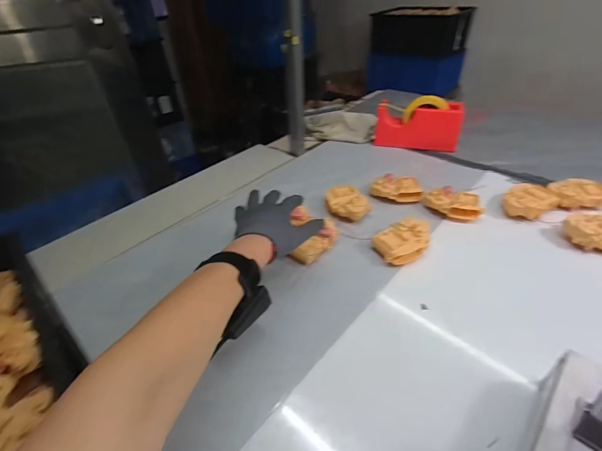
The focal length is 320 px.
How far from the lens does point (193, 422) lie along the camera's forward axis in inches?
14.05

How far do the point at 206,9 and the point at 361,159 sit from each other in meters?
1.965

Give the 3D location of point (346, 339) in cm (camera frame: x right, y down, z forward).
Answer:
(6.0, 14.9, 42.2)

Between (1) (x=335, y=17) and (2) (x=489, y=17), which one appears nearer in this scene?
(2) (x=489, y=17)

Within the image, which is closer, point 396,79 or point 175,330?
point 175,330

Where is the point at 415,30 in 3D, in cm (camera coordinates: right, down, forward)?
(65.7, -112.4, 186.2)

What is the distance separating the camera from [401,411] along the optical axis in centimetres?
35.9

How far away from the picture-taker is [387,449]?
0.333 meters

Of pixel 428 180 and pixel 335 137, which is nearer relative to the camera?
pixel 428 180

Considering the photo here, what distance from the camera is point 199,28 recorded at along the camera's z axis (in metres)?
2.159

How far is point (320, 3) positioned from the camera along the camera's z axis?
7.550 feet

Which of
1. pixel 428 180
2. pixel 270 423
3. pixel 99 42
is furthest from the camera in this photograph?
pixel 99 42

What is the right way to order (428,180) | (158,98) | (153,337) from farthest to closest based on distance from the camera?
1. (158,98)
2. (428,180)
3. (153,337)

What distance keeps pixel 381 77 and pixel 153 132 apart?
1.431m

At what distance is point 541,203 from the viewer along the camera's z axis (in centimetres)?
59.3

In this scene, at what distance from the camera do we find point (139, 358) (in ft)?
0.700

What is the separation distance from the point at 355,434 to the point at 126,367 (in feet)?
0.833

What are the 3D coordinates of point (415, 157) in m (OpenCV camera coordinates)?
(0.287, -0.171, 0.812)

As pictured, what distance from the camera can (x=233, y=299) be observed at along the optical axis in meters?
0.314

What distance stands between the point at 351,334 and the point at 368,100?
97.2 cm

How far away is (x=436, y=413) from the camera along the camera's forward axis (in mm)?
355

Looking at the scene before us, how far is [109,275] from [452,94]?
2.202 metres

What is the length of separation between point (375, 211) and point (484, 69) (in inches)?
78.99
